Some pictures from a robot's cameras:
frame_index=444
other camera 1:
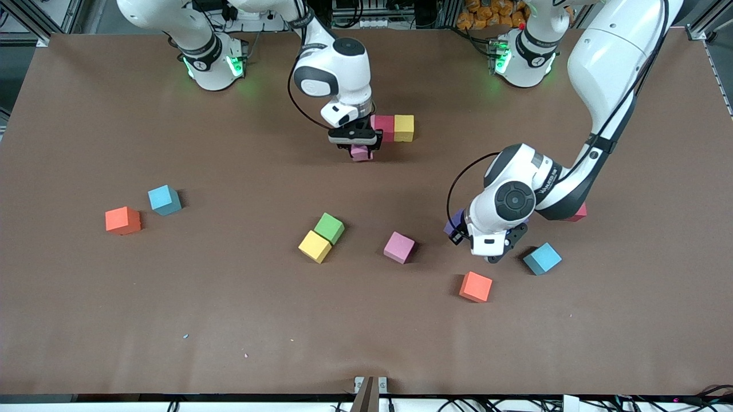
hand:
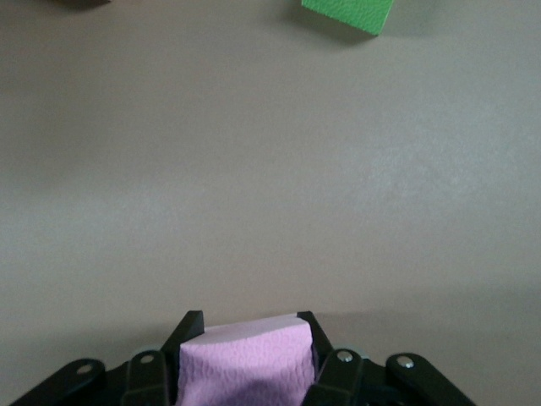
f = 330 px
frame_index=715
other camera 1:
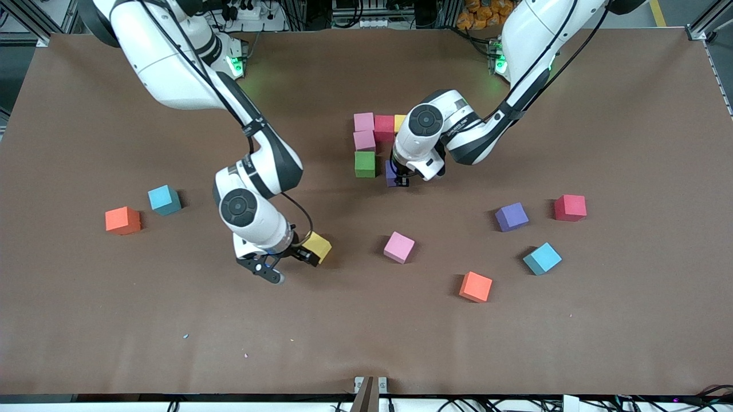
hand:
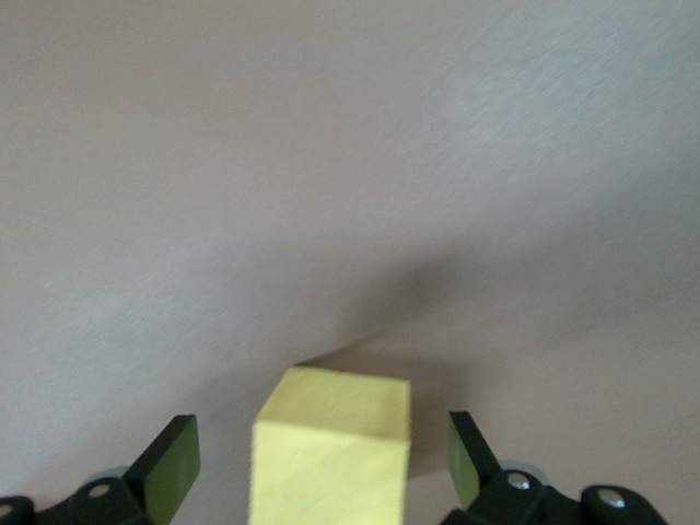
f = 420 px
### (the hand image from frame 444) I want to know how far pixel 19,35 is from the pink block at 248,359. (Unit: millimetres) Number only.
296

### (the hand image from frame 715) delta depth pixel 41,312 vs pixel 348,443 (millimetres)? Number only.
74

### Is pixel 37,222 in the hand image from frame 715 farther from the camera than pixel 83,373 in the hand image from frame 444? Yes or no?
Yes

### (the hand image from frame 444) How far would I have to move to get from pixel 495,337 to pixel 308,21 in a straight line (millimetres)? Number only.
244

